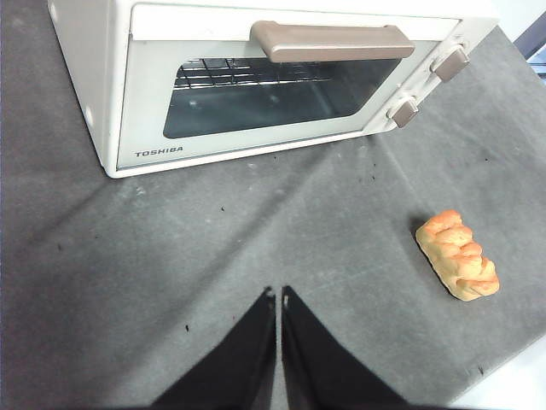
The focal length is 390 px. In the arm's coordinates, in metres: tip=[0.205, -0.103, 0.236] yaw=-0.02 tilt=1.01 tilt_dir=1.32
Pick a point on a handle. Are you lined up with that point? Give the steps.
Handle: pixel (285, 43)
Spot straight below the gripper: (183, 394)
Error right in the picture ≈ 0.009 m
Error up in the picture ≈ 0.164 m
Picture right, in the arm's axes = (cos(yaw), sin(yaw)) = (cos(-0.02), sin(-0.02)) = (1.000, -0.020)
Picture up, in the arm's axes = (-sin(yaw), cos(yaw)) = (0.020, 1.000)
Move = error right · picture right + error up · picture up = 0.009 · (1.000, -0.020) + 0.164 · (0.020, 1.000) = (0.012, 0.164) m
New position = tip + move = (0.205, -0.103) + (0.012, 0.164) = (0.217, 0.061) m
Length of the move = √(0.012² + 0.164²) = 0.164 m
Lined up (within 0.02 m)? 0.164 ≥ 0.02, so no
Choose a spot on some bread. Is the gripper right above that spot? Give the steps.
Bread: pixel (467, 273)
Spot straight below the gripper: (183, 394)
Error right in the picture ≈ 0.285 m
Error up in the picture ≈ 0.130 m
Picture right, in the arm's axes = (cos(yaw), sin(yaw)) = (cos(-0.02), sin(-0.02)) = (1.000, -0.020)
Picture up, in the arm's axes = (-sin(yaw), cos(yaw)) = (0.020, 1.000)
Move = error right · picture right + error up · picture up = 0.285 · (1.000, -0.020) + 0.130 · (0.020, 1.000) = (0.288, 0.124) m
New position = tip + move = (0.205, -0.103) + (0.288, 0.124) = (0.493, 0.021) m
Length of the move = √(0.288² + 0.124²) = 0.314 m
Lined up (within 0.02 m)? 0.314 ≥ 0.02, so no
